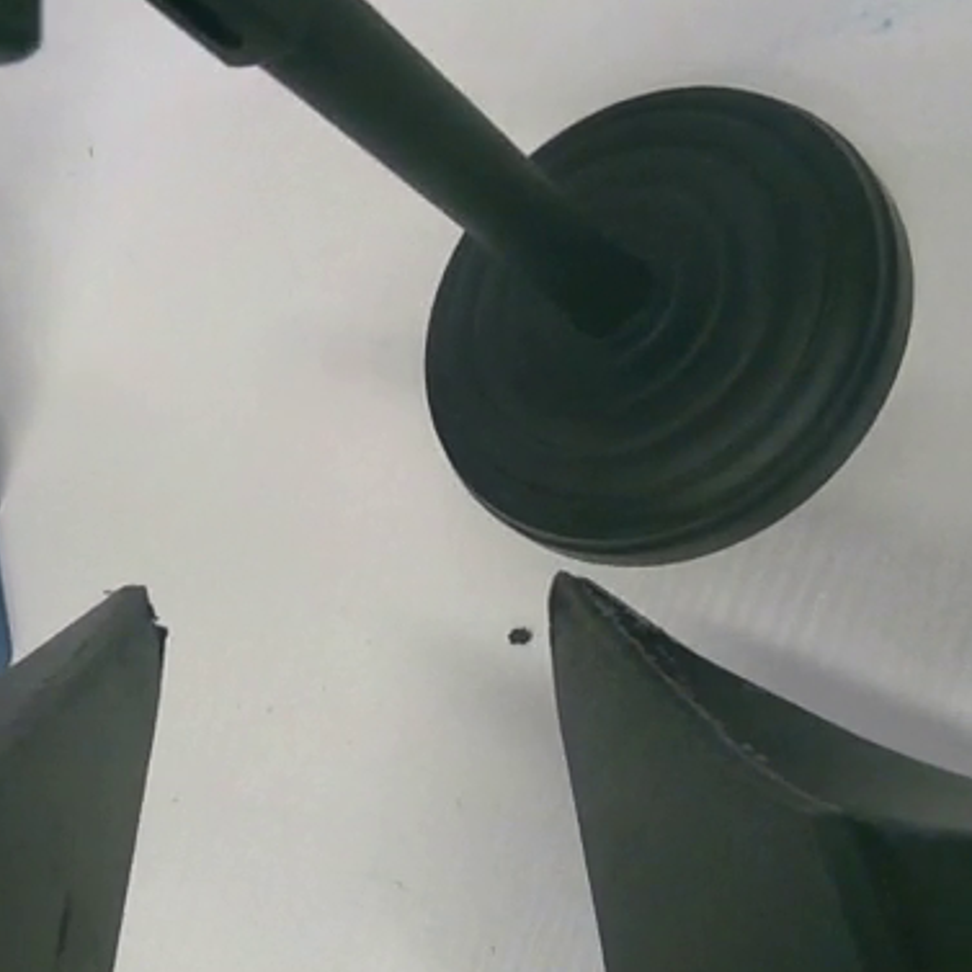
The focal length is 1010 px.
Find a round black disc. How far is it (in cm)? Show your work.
Pixel: (651, 444)
Opposite edges: (510, 523), (834, 135)
Size in the image = √((834 − 510)² + (523 − 135)²) = 505 px
Real size ≈ 10.5 cm
Depth = focal length × real size ÷ size in the image = 1010 × 10.5 ÷ 505 = 21.0 cm
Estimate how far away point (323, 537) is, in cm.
28.5
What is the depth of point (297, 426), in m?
0.30
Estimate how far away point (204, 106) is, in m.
0.39
